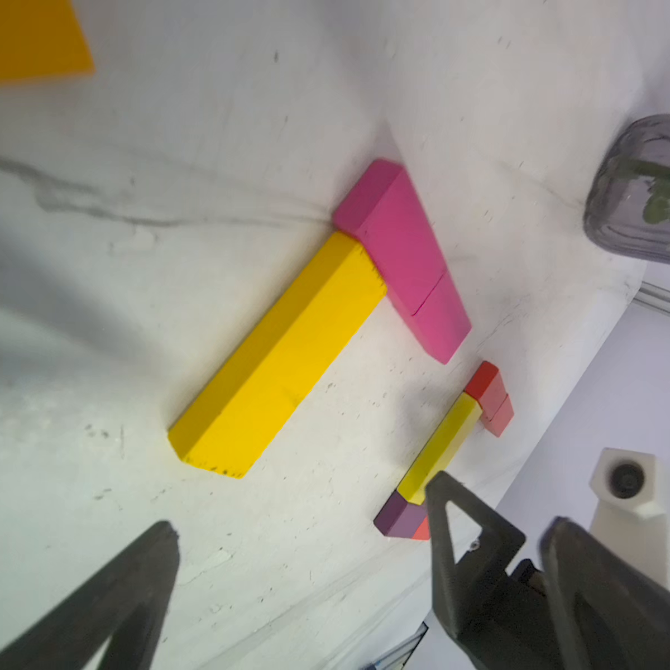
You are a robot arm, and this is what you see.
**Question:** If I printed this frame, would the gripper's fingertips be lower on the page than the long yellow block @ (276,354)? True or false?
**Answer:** true

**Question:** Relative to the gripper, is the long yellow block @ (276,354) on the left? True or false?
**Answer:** true

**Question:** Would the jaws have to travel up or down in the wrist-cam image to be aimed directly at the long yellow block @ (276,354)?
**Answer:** up

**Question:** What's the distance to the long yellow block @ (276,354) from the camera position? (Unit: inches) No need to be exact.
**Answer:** 5 in

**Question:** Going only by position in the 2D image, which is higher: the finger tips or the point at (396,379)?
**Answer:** the point at (396,379)

